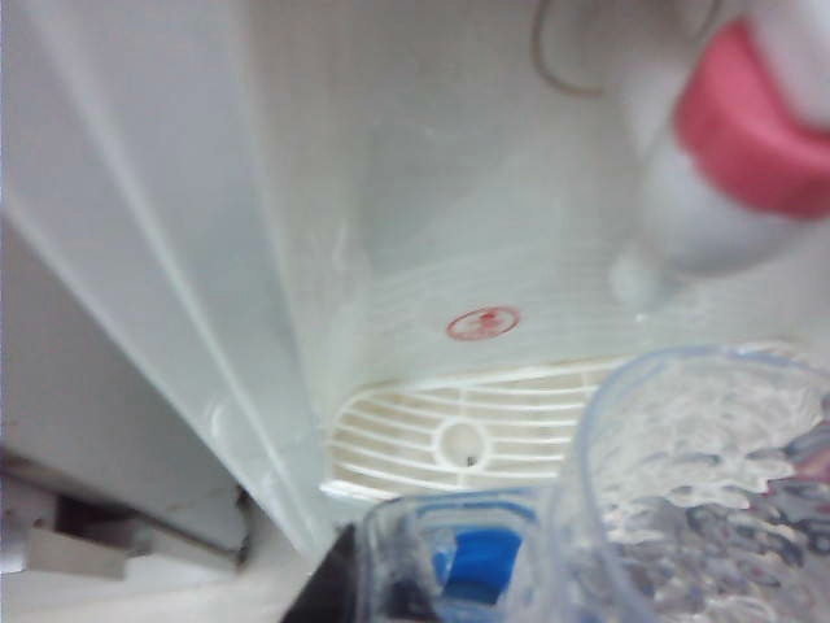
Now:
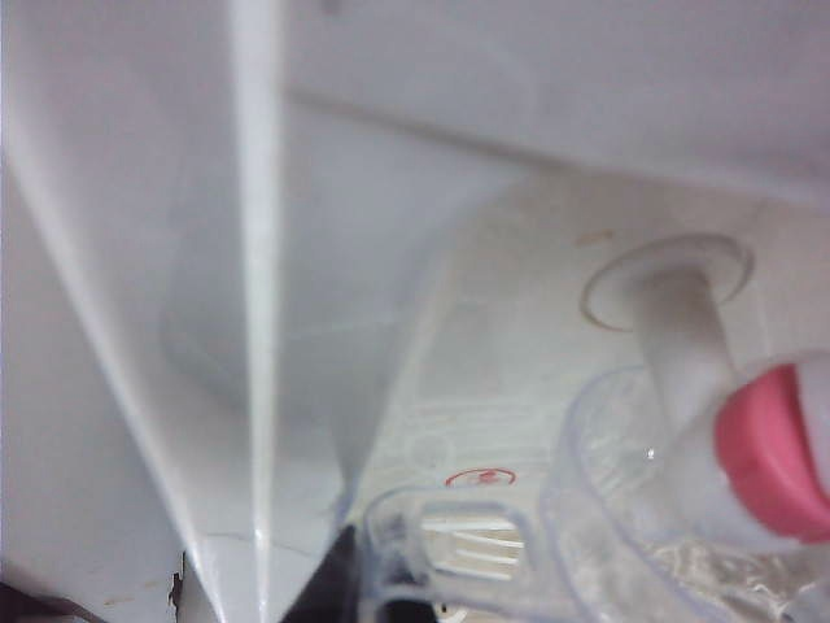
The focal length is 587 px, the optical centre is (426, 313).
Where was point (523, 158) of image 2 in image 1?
out of view
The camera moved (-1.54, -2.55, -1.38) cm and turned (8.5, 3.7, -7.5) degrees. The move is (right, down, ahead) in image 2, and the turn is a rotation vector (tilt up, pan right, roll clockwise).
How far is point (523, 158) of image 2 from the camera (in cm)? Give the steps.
In image 1: out of view, so can't triangulate
Estimated depth: about 11.9 cm
